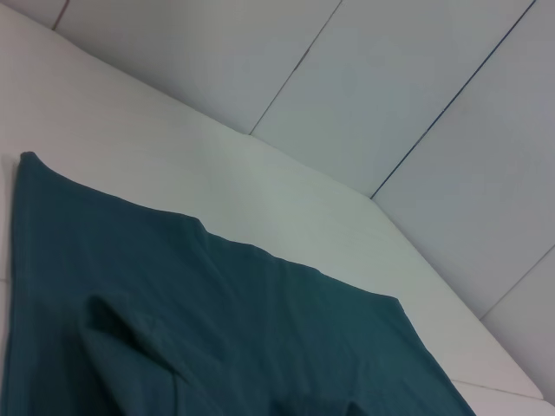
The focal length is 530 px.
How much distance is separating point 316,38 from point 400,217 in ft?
1.52

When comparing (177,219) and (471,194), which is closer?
(177,219)

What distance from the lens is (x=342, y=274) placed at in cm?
74.4

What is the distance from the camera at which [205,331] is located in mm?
431

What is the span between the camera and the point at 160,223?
0.53 m

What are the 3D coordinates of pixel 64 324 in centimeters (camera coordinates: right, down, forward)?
(-13.3, 7.3, 34.3)

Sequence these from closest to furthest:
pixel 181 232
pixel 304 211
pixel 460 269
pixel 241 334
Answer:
1. pixel 241 334
2. pixel 181 232
3. pixel 304 211
4. pixel 460 269

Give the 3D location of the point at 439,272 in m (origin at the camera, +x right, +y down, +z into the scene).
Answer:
(0.350, 0.128, 1.113)

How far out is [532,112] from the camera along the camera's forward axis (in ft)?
3.44

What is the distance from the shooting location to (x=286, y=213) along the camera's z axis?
803 mm

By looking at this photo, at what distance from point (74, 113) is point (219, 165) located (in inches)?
9.03

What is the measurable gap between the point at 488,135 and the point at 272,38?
1.645ft

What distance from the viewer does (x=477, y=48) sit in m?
1.12

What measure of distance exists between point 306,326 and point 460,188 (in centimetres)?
70.3

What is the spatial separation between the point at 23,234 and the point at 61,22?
529mm

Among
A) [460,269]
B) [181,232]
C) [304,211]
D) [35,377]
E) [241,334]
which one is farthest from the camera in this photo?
[460,269]

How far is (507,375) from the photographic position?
2.747ft

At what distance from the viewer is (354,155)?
117.5cm

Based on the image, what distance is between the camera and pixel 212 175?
0.74 m

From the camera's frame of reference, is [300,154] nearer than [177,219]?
No

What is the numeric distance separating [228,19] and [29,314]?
2.217 feet

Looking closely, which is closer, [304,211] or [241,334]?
[241,334]

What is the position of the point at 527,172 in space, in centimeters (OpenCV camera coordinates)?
(49.1, -7.5, 102.5)
